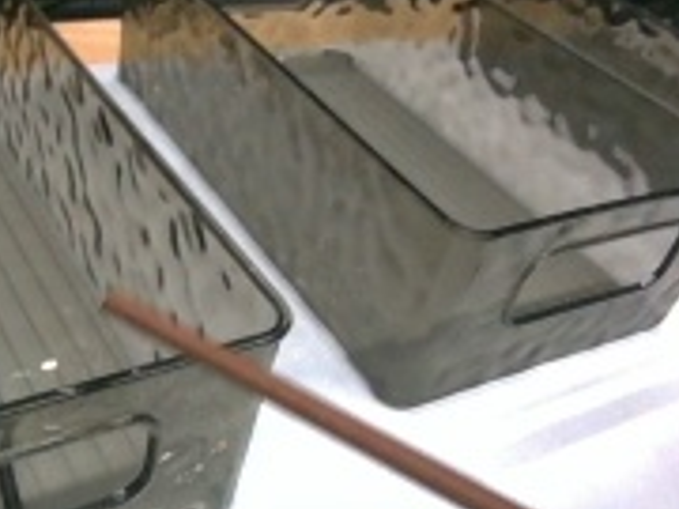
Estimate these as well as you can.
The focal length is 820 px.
[request] Let me know the depth of point (345, 341).
[reply] approximately 29.8 centimeters
[request] What's farther from the viewpoint: point (152, 39) or point (541, 443)?
[reply] point (152, 39)
[request] the depth at point (50, 190)?
[reply] approximately 31.2 centimeters
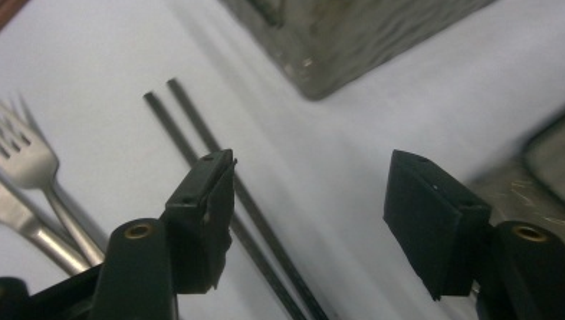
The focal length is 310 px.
[request] Let me know the depth of point (42, 2).
[reply] approximately 22.1 centimeters
[request] What's farther from the viewpoint: point (66, 207) or point (220, 240)?
[reply] point (66, 207)
[request] the depth at point (128, 63)?
[reply] approximately 20.0 centimeters
